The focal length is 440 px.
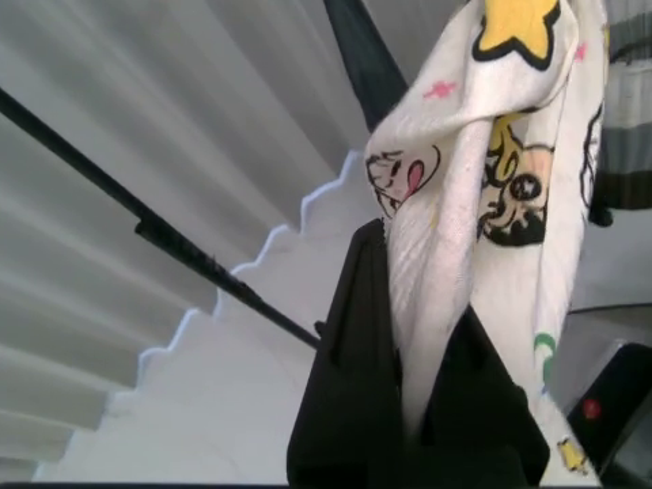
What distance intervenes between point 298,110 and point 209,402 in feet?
3.034

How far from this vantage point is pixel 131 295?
4.589 ft

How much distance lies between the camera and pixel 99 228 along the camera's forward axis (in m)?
1.246

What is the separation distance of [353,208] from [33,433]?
48.42 inches

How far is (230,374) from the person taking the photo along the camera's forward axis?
136.5 centimetres

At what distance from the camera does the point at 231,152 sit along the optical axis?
1.311 m

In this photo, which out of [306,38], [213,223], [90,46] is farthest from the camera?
[213,223]

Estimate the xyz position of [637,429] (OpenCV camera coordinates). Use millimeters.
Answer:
(231, 138, 308)

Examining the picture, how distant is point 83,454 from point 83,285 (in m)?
0.591

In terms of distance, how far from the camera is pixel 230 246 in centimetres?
150.1

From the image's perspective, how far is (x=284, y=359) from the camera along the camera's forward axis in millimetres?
1304

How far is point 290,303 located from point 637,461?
3.819 ft

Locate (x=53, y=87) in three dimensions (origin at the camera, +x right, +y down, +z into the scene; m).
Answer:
(-0.607, -0.351, 1.011)

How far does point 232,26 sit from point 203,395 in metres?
1.053

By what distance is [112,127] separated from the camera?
1120 millimetres

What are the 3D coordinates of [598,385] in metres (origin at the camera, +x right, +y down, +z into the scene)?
(0.442, 0.229, 0.681)

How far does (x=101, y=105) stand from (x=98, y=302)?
1.915 feet

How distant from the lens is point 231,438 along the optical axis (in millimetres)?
1244

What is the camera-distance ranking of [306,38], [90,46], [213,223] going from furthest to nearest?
[213,223], [306,38], [90,46]

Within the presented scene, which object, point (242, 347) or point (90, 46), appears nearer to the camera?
point (90, 46)

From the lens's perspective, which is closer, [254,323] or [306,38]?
[306,38]

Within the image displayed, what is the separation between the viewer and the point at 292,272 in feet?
4.843
